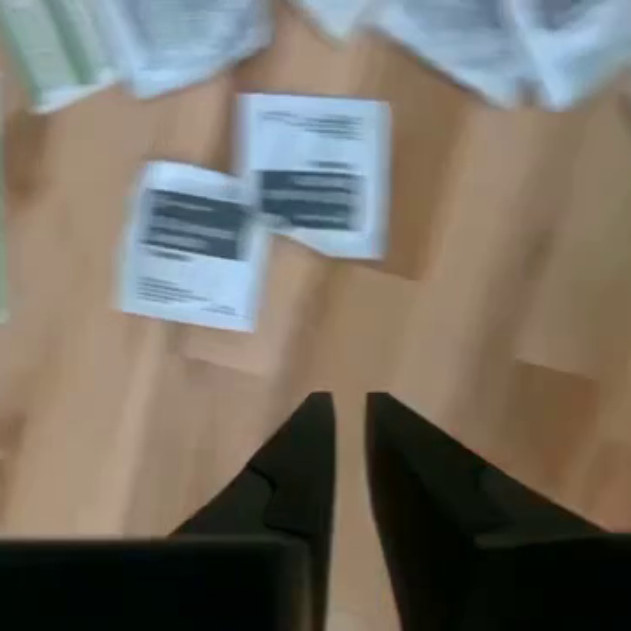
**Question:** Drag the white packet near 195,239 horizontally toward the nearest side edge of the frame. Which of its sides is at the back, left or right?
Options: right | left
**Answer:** right

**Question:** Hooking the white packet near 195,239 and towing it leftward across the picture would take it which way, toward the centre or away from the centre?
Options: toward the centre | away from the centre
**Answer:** away from the centre

